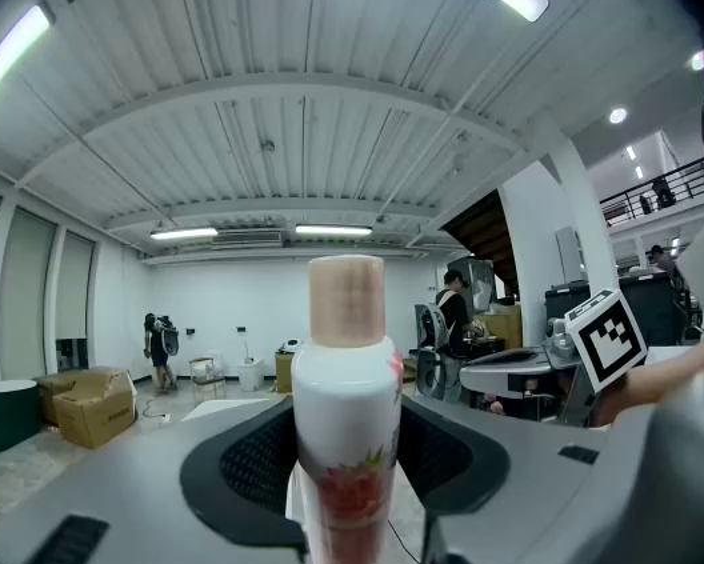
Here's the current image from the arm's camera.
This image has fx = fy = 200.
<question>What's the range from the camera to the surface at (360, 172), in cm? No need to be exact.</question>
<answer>roughly 235 centimeters</answer>
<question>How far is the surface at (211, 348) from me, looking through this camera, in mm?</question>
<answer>roughly 3402 millimeters</answer>
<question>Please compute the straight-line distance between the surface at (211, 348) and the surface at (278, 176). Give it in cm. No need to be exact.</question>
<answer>roughly 344 centimeters</answer>
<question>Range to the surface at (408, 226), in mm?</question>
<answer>roughly 3801 millimeters</answer>
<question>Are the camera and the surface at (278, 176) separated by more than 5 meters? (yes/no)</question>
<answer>no</answer>
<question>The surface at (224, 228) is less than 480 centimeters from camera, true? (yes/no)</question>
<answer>yes</answer>
